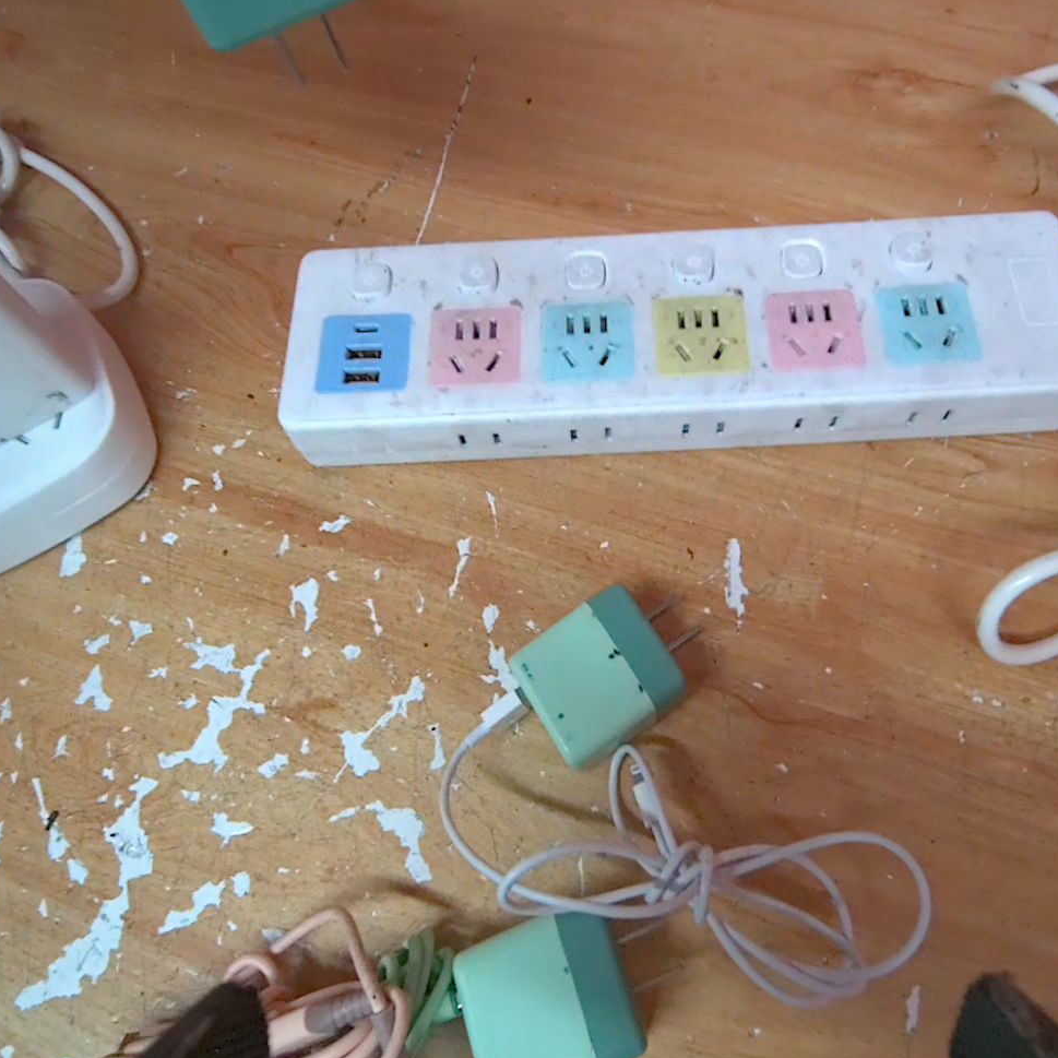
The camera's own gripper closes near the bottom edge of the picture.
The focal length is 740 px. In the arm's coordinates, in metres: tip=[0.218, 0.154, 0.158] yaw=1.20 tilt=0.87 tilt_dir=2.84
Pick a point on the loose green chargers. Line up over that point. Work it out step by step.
Loose green chargers: at (550, 1027)
Where the gripper would land: (636, 964)
Error right in the picture: about -0.023 m
Error up in the picture: about -0.013 m
Picture right, in the arm's axes = (cos(yaw), sin(yaw)) = (cos(1.20), sin(1.20)) = (0.362, 0.932)
Picture up, in the arm's axes = (-sin(yaw), cos(yaw)) = (-0.932, 0.362)
Move = error right * picture right + error up * picture up = -0.023 * (0.362, 0.932) + (-0.013) * (-0.932, 0.362) = (0.004, -0.026) m
Goal = tip + move = (0.218, 0.154) + (0.004, -0.026) = (0.222, 0.128) m
Distance to move = sqrt(0.004^2 + (-0.026)^2) = 0.026 m
Lined up before the move (within 0.02 m)? 0.026 >= 0.02, so no
